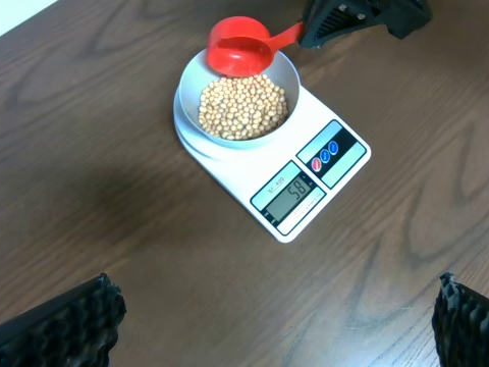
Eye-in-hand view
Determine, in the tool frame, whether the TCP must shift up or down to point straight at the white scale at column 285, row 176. down
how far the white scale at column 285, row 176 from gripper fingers 27.3 centimetres
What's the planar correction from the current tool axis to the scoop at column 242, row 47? 3.8 centimetres to the left and 4.9 centimetres up
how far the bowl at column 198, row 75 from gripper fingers 30.7 centimetres
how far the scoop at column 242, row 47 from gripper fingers 28.8 centimetres
